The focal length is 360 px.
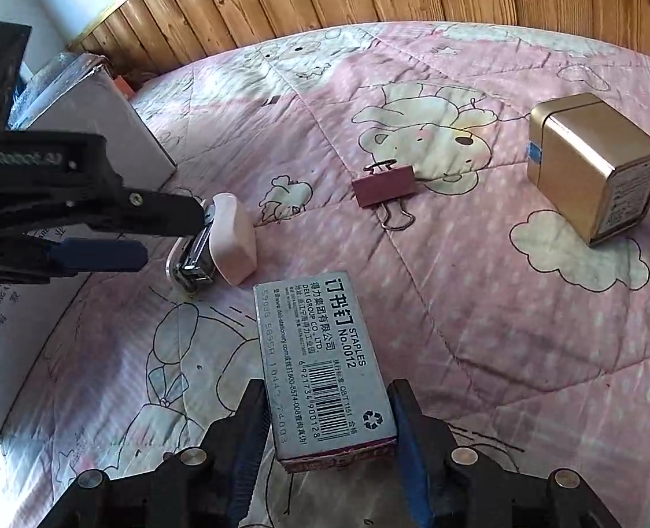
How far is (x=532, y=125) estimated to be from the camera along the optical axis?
13.3cm

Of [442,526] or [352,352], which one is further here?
[352,352]

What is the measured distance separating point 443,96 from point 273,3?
37.9 centimetres

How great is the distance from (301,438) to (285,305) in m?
0.05

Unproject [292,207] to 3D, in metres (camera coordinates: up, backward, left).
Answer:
(0.032, -0.199, 0.018)

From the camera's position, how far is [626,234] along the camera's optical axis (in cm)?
12.1

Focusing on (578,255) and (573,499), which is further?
(578,255)

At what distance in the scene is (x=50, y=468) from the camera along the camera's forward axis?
14.3 centimetres

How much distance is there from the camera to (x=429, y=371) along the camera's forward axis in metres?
0.12

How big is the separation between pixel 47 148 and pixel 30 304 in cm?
19.3

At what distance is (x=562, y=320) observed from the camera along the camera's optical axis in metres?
0.11

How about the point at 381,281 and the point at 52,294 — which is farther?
the point at 52,294

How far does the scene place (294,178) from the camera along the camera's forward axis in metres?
0.22

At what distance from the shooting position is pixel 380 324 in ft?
0.45

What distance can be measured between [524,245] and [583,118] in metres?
0.07

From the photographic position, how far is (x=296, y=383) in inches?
4.18

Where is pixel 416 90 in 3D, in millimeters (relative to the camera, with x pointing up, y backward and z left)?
(132, -241, -68)
